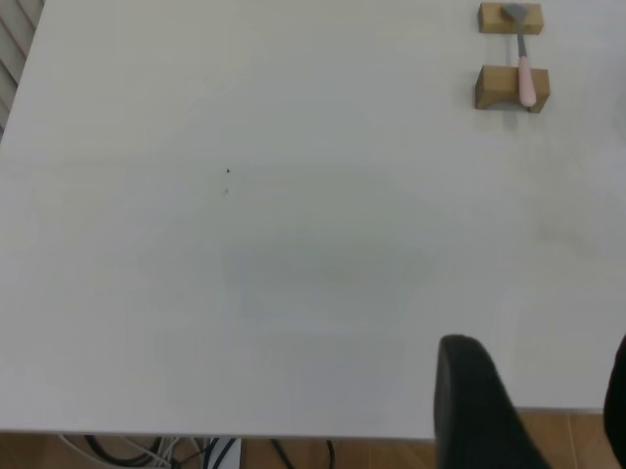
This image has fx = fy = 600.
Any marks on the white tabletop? Yes, there are a couple of tiny dark specks on its left half.
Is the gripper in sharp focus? No, the dark gripper fingers at the lower right look blurry.
What's the difference between how far the point at (325, 89) is and how far the point at (552, 359) is from the camera? (Unit: inches) Depth difference is 4.7 in.
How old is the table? Can't tell from the photo.
Please tell me the depth of the spot @ (526, 78) as seen from the camera. (Unit: inches) Depth: 21.8 in.
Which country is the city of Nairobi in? Kenya.
